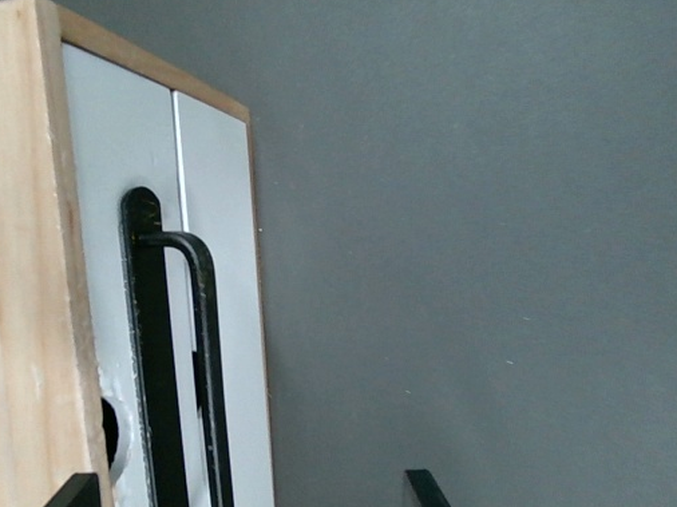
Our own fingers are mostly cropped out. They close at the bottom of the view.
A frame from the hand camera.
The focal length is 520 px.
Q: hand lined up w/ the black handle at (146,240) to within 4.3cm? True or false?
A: False.
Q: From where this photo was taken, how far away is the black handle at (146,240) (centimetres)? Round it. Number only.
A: 23
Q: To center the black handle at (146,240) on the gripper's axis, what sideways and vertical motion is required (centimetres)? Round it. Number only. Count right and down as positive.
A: [-5, -9]
